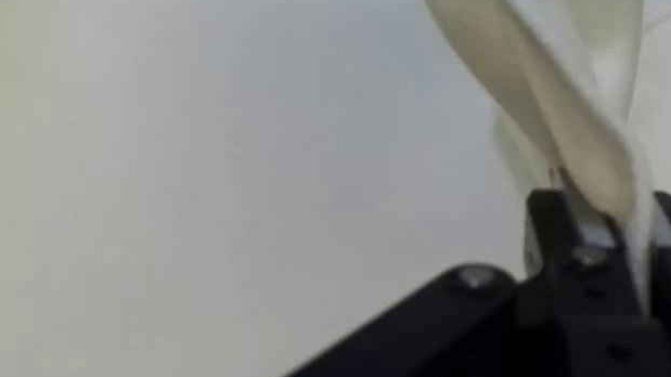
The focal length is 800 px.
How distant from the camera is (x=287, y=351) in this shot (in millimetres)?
356

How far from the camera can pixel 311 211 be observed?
1.178ft

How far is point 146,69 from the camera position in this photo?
0.36m

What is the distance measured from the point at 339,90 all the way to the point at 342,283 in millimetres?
86

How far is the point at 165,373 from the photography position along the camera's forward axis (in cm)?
35.5

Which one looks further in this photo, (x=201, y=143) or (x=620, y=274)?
(x=201, y=143)

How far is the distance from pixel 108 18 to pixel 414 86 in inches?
5.41

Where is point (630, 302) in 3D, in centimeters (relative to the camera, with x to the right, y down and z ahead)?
(4.4, 1.7, 11.5)

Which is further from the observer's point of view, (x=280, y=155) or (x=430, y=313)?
(x=280, y=155)

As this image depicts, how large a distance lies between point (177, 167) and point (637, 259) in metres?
0.26

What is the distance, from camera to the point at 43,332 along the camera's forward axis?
356mm

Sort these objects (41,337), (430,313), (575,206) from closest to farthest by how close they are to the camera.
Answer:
(430,313) → (575,206) → (41,337)

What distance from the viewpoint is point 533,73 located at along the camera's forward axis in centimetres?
15.3

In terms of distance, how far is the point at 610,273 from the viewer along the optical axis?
0.12 metres

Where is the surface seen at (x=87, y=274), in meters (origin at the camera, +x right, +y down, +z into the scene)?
(-0.102, 0.036, 0.357)

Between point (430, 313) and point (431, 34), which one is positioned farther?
point (431, 34)

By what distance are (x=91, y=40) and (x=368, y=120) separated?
125mm

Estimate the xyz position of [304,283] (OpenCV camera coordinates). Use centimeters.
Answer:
(-1.3, 4.1, 35.7)

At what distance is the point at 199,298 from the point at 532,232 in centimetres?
22.8

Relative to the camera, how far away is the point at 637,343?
0.10 m

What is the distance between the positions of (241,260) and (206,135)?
57 millimetres

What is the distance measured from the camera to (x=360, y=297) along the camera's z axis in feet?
1.17

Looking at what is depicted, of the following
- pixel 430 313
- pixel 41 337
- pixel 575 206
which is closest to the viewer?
pixel 430 313
